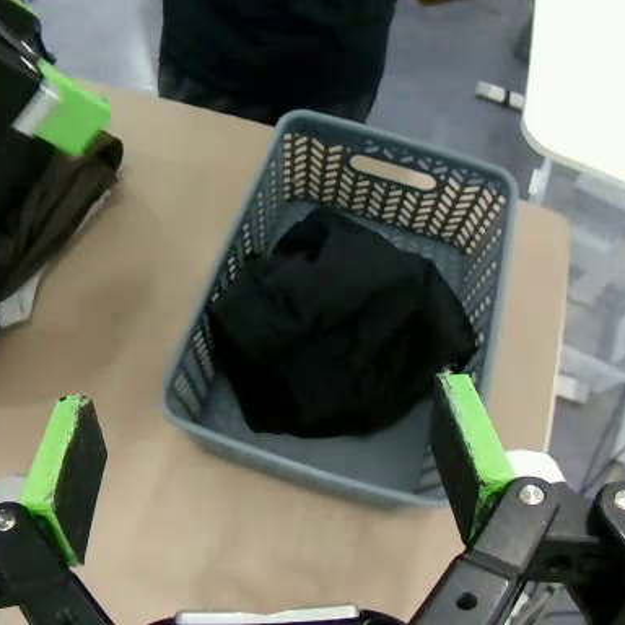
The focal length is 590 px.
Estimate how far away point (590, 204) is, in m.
1.783
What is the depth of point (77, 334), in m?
0.542
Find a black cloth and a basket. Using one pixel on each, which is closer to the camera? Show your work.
Black cloth: at (334, 331), depth: about 42.9 cm
Basket: at (443, 205), depth: about 56.8 cm
Comparison: 42.9 < 56.8
Closer: black cloth
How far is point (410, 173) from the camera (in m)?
0.609
